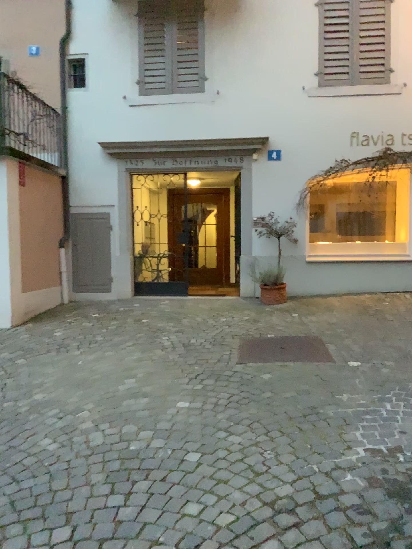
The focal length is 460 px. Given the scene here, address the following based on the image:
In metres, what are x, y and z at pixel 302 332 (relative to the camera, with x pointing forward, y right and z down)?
(4.76, 1.02, 0.67)

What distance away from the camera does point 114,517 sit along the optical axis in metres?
2.08

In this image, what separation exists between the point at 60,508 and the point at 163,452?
0.62 m

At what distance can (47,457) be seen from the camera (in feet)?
8.77

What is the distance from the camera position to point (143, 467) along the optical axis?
2.46 metres

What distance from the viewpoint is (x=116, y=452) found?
2.64 metres

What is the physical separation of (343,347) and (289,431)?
66.1 inches

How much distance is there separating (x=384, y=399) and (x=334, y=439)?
675 mm

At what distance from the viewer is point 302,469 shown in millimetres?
2270

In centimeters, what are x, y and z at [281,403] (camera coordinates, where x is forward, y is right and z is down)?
(312, 52, 92)

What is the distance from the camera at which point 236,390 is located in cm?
341

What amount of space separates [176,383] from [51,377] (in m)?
1.12

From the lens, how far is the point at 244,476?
228cm

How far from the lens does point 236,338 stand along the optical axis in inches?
186

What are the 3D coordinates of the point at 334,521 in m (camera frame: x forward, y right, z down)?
(1.88, 0.53, 1.04)

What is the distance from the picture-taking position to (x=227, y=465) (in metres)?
2.39
